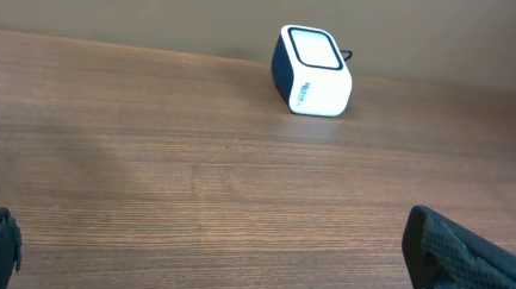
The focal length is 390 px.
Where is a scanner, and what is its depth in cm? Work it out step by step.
Location: (312, 73)
Opposite edges: (272, 71), (349, 71)
Apparent size = 349 - 272 = 77 px
Physical size ≈ 11.1 cm
Depth = focal length * physical size / apparent size = 390 * 11.1 / 77 = 56.2 cm
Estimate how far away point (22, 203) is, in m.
0.308
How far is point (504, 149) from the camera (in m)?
0.574
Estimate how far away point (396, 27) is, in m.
0.706
